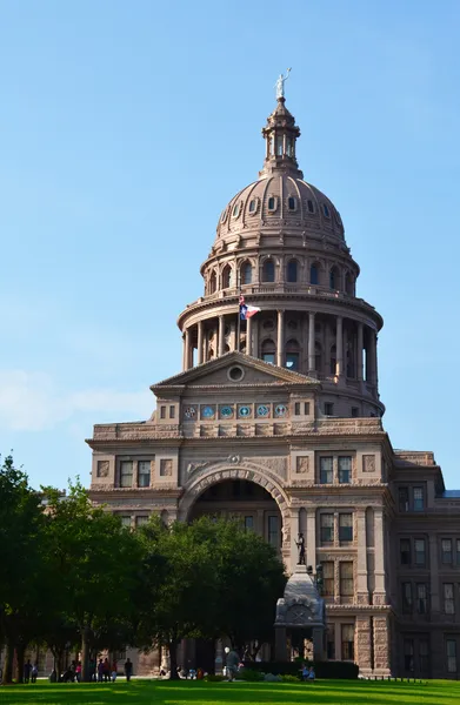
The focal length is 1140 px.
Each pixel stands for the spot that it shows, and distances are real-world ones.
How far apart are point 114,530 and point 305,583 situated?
47.6ft

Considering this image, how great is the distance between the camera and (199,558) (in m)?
77.5

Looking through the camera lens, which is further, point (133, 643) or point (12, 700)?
point (133, 643)

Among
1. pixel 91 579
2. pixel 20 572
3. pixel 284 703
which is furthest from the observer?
pixel 91 579

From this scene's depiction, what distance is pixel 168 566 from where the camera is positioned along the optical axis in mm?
76250

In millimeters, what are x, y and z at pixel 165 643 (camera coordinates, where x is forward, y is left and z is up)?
(78812, 4464, -20087)

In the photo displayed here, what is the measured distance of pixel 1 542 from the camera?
53.8 m

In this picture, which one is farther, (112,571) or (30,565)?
(112,571)

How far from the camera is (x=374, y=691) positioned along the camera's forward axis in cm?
5403

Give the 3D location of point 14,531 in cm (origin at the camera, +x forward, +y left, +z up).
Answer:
(5494, 1035, -863)

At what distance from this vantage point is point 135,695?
45.6 m

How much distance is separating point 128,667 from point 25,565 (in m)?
22.1

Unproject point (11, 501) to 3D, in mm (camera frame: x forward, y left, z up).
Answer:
(57906, 11091, -7543)

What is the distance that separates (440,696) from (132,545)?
27.6 metres

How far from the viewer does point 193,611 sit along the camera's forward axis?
75.2m

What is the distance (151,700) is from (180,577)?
116 feet

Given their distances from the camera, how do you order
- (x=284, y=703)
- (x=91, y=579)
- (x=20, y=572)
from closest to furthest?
(x=284, y=703) → (x=20, y=572) → (x=91, y=579)

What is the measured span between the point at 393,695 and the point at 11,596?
19812mm

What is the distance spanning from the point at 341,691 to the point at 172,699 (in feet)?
43.6

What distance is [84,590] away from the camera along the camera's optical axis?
67.4m

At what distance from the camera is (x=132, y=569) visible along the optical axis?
71.1 m

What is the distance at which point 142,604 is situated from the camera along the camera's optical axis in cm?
7462

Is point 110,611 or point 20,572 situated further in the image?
point 110,611
